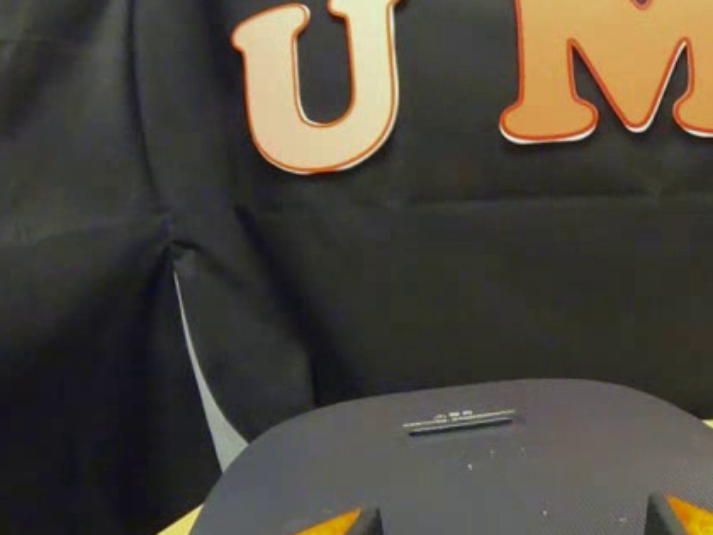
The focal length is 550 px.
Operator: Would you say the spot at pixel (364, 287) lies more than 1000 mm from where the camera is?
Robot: No.
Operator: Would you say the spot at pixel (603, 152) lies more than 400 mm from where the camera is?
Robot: Yes.
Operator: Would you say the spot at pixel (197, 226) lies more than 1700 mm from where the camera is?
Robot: No.
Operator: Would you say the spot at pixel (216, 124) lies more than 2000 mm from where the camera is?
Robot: No.
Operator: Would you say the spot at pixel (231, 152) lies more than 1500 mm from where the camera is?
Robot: No.
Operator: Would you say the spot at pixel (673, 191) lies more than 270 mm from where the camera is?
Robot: Yes.
